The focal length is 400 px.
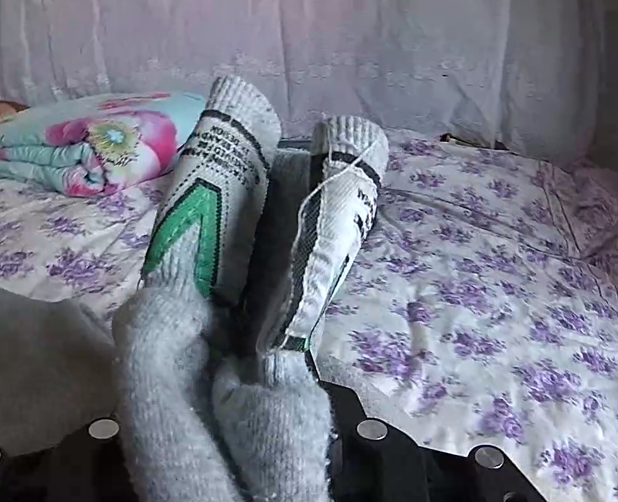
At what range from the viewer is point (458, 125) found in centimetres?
75.4

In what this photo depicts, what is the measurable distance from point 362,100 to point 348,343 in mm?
616

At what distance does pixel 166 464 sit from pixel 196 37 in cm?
94.0

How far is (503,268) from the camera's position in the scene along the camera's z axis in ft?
1.742

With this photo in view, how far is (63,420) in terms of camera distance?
157 mm

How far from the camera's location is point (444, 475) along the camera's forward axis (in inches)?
2.89

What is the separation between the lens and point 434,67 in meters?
0.719

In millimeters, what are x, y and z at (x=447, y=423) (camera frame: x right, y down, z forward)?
(104, 121, 256)

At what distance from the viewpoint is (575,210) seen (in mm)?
677

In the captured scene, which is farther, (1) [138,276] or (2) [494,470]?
(1) [138,276]

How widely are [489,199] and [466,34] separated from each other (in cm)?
33.6

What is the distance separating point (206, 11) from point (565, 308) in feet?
2.960

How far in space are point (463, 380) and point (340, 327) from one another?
0.388 ft

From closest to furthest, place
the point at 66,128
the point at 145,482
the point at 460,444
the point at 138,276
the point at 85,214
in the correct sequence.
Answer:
1. the point at 145,482
2. the point at 460,444
3. the point at 138,276
4. the point at 85,214
5. the point at 66,128

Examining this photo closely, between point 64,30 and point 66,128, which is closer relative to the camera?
point 66,128

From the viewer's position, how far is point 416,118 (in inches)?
30.26

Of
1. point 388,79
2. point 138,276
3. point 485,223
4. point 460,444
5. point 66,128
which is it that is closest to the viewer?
point 460,444

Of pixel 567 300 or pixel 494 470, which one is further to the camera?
pixel 567 300

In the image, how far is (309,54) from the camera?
79.1 cm

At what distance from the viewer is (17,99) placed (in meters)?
0.875

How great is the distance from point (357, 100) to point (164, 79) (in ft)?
1.514

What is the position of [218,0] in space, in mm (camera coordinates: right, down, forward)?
(-181, -574, 761)

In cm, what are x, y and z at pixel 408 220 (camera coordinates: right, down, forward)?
(16.4, -4.9, 63.5)
